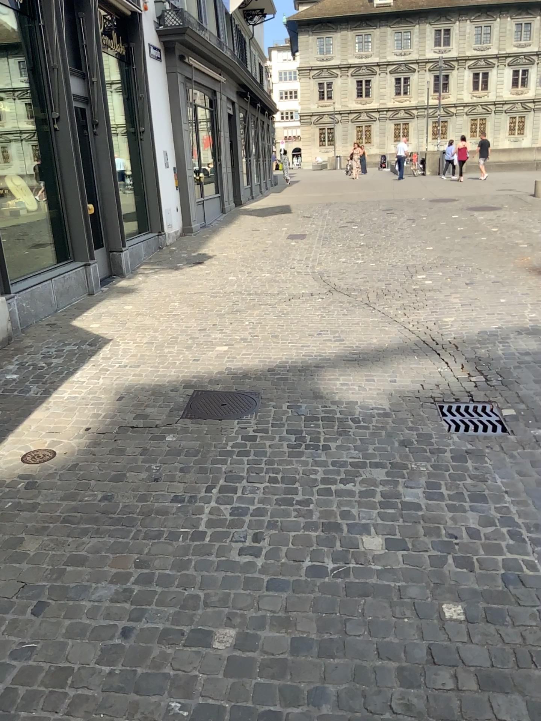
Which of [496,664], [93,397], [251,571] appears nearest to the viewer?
[496,664]

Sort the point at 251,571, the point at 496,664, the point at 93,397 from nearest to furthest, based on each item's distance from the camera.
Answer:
the point at 496,664 → the point at 251,571 → the point at 93,397

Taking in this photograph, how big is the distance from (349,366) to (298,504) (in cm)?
211

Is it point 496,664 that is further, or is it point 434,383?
point 434,383

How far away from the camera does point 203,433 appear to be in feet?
12.3

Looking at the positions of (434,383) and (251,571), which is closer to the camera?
(251,571)

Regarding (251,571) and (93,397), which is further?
(93,397)

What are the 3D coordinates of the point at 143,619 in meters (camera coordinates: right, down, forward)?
(-0.46, 0.99, 2.21)

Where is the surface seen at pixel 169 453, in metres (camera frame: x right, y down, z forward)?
(-0.59, 0.59, 3.49)

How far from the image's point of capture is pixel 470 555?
2520 millimetres

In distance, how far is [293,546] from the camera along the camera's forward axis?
8.66ft

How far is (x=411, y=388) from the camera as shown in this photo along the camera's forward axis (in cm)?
446

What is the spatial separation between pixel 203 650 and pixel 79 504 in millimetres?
1203

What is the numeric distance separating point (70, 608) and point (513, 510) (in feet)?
6.56

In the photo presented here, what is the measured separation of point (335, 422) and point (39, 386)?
2.27 m

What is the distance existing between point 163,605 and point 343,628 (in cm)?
68

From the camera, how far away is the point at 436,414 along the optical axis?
13.1ft

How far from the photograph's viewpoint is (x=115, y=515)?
2.87 meters

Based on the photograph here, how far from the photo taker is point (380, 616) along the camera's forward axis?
2199 mm

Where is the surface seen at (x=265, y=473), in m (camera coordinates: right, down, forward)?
(-0.02, 0.66, 3.27)

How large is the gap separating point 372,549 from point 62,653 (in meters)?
1.29

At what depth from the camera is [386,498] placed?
2.99m

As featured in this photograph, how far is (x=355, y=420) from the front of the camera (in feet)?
12.9
